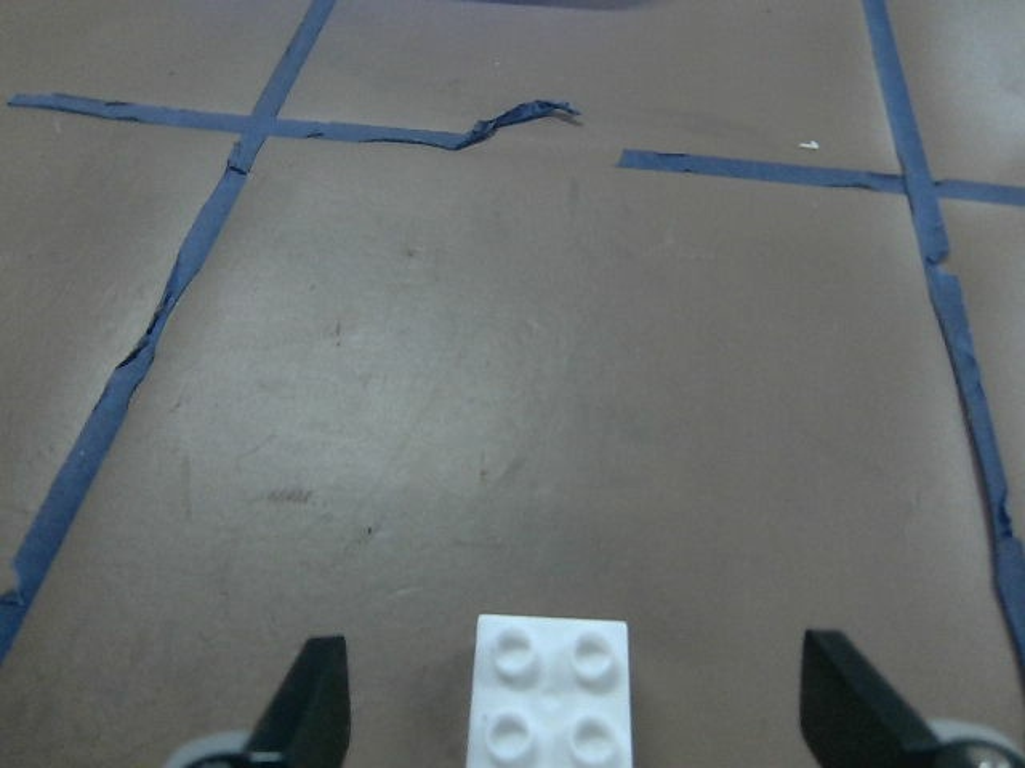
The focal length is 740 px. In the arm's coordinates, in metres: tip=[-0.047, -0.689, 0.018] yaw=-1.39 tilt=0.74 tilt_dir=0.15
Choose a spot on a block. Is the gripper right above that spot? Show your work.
Block: at (550, 714)
Going straight down, the gripper lands at: (570, 651)
Offset right in the picture ≈ -0.006 m
Offset up in the picture ≈ -0.014 m
Picture right, in the arm's axes = (cos(yaw), sin(yaw)) = (cos(-1.39), sin(-1.39)) = (0.180, -0.984)
Picture up, in the arm's axes = (-sin(yaw), cos(yaw)) = (0.984, 0.180)
Move = offset right × picture right + offset up × picture up = -0.006 × (0.180, -0.984) + (-0.014) × (0.984, 0.180) = (-0.015, 0.003) m
Target = tip + move = (-0.047, -0.689) + (-0.015, 0.003) = (-0.062, -0.686) m
Distance to move = √((-0.015)² + 0.003²) = 0.015 m
Lined up (within 0.02 m)? 0.015 < 0.02, so yes
